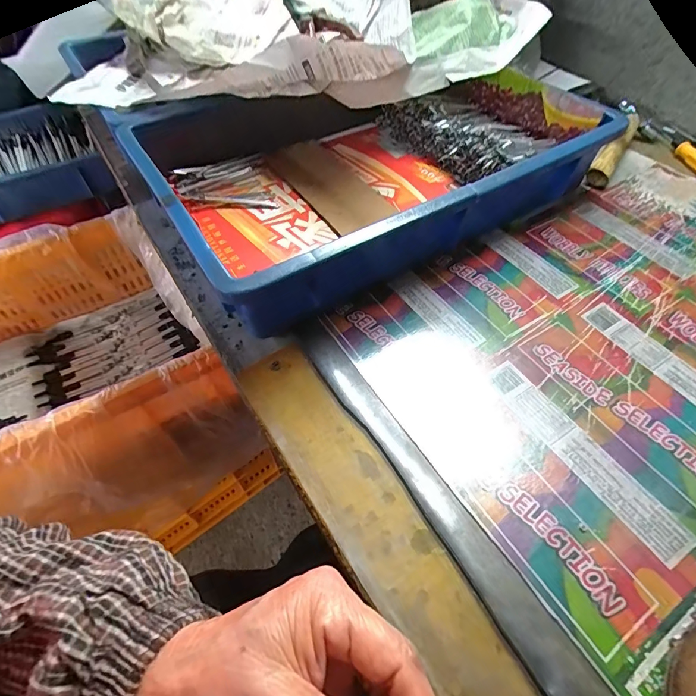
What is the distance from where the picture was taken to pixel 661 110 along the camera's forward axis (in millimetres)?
524

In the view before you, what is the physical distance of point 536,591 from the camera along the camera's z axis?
22.6cm

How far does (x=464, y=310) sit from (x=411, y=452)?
0.143m

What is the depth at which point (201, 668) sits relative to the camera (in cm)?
15.7

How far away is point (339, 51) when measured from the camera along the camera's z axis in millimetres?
395

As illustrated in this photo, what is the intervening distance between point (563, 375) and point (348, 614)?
0.237 metres

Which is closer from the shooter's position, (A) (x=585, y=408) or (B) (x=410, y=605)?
(B) (x=410, y=605)

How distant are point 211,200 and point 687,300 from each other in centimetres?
46.6

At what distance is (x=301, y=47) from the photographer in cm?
38.5

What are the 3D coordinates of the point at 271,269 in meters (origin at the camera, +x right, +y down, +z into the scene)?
(-0.052, -0.053, 0.278)

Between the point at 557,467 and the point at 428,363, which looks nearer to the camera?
the point at 557,467

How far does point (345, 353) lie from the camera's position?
330 millimetres

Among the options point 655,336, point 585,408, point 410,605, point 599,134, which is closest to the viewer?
point 410,605

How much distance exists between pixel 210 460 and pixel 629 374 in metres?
0.543

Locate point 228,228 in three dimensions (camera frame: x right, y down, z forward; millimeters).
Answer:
(-120, -120, 414)

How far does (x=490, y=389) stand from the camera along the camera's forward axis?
308 mm

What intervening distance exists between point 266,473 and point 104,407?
0.493 meters

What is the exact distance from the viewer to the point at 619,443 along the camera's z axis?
281 millimetres

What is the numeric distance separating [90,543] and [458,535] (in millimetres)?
217

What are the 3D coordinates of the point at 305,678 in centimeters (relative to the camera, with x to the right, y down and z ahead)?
(-1.6, 12.7, 15.8)

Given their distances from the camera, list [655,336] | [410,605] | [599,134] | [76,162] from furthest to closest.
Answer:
[76,162] > [599,134] > [655,336] > [410,605]

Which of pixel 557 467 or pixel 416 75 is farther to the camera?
pixel 416 75

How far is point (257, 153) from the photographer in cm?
49.0
